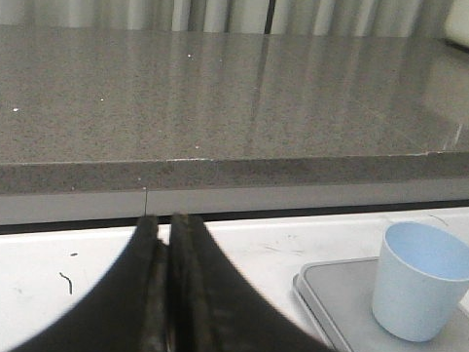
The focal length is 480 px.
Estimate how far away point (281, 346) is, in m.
0.064
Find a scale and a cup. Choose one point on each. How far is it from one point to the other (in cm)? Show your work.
Scale: at (335, 290), depth ≈ 46.9 cm
Cup: at (407, 285), depth ≈ 38.9 cm
Difference across the image ≈ 4.2 cm
Depth difference = 46.9 − 38.9 = 8.0 cm
Distance = √(difference across the image² + depth difference²) = √(4.2² + 8.0²) = 9.0 cm
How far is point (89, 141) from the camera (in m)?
0.590
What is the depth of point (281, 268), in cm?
54.8
